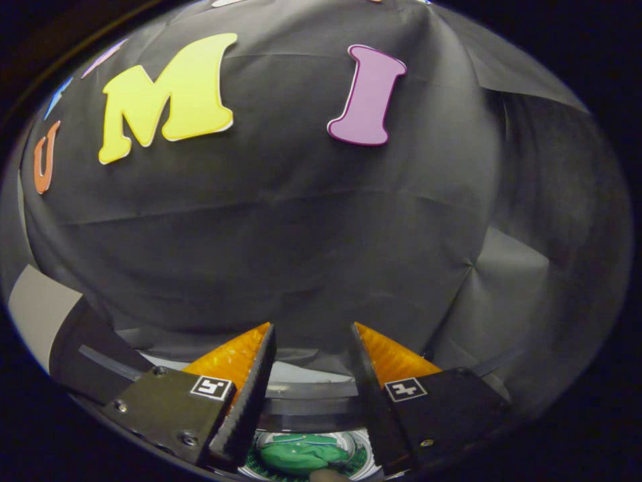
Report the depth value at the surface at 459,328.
Around 20.8 inches.
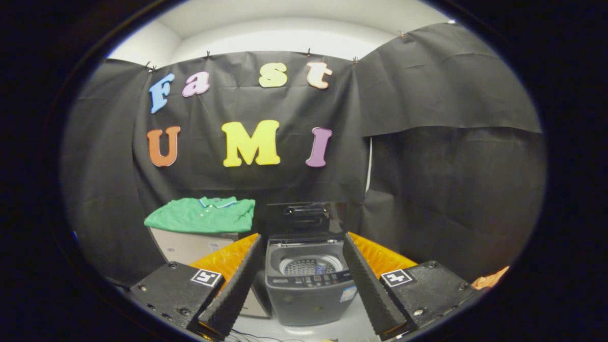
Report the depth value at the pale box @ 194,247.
Around 16.8 inches.
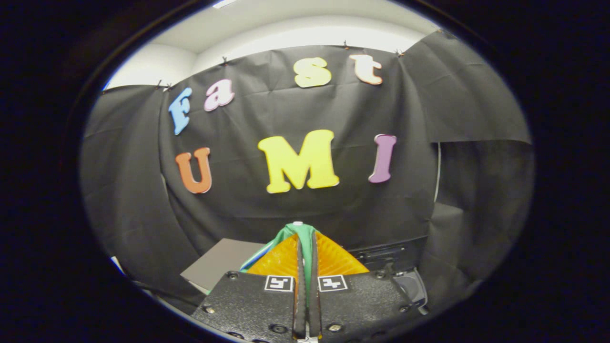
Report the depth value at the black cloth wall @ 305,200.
Around 31.4 inches.
